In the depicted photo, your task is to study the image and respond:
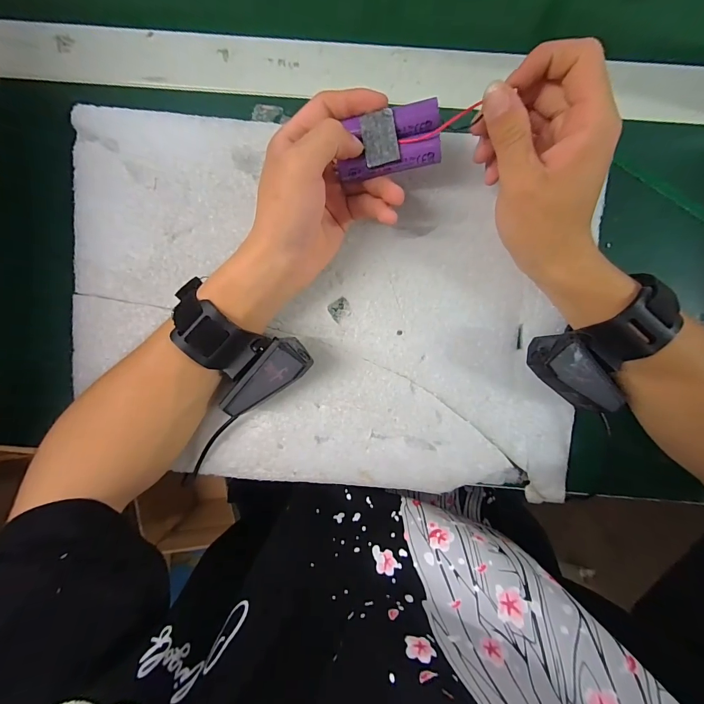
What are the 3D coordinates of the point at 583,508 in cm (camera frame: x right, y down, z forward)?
(51.1, 34.5, 75.5)

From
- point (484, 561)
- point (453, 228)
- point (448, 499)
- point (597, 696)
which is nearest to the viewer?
point (597, 696)

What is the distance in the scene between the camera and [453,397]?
0.276 meters

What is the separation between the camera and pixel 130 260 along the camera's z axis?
268mm

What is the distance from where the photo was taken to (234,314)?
8.74 inches

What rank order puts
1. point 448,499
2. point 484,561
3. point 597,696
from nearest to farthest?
point 597,696 → point 484,561 → point 448,499

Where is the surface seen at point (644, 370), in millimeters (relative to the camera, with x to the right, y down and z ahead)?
(198, 13, 232)

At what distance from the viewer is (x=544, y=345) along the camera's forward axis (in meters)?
0.238

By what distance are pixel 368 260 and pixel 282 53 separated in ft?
0.558

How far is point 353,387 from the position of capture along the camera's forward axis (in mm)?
276

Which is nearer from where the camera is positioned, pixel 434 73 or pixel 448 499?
pixel 434 73

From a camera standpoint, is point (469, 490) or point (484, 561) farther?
point (469, 490)

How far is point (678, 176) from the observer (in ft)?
0.890

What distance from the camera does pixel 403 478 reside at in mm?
281

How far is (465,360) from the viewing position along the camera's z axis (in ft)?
0.899

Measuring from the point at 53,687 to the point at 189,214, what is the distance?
284 millimetres

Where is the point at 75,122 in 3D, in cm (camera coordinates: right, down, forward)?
(-20.8, -17.2, 25.8)

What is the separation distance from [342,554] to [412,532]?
0.057 meters

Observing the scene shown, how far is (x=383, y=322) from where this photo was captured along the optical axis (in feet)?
0.900

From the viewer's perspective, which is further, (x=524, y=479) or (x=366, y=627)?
(x=524, y=479)

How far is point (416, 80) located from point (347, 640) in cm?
38.6

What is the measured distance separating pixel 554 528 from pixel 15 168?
1067 mm

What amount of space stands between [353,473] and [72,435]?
0.200m
